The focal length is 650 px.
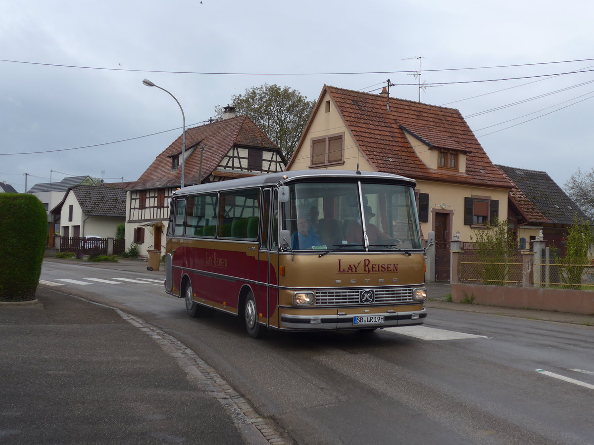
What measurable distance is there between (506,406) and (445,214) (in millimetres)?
27912

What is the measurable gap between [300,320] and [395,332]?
2.87 metres

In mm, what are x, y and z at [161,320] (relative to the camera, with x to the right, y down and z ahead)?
(-2884, 2082, 13781)

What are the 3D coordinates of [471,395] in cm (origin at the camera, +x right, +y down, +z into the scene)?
(184, 182, 680)

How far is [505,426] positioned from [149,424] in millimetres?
3139

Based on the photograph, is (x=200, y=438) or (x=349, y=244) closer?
(x=200, y=438)

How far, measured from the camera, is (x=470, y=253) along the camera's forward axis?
1908 cm

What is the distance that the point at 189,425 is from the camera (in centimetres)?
575

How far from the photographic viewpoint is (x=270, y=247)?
1002cm

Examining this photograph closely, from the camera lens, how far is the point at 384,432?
5594 millimetres

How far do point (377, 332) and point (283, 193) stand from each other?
12.0 ft

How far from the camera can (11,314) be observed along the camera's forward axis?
40.4 feet

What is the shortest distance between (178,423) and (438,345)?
5.31m

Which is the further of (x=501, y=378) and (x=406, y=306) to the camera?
(x=406, y=306)

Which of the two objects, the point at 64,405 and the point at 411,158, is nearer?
the point at 64,405

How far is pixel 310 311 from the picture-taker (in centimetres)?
932

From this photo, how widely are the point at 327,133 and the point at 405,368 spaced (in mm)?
27189

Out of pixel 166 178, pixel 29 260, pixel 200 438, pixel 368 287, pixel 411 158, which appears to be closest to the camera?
pixel 200 438

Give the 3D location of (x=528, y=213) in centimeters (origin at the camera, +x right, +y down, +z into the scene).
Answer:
(1395, -55, 3891)

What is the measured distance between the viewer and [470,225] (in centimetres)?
3438

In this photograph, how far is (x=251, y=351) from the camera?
980 centimetres

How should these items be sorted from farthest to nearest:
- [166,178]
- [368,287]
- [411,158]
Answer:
[166,178] > [411,158] > [368,287]

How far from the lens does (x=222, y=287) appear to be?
39.3 ft
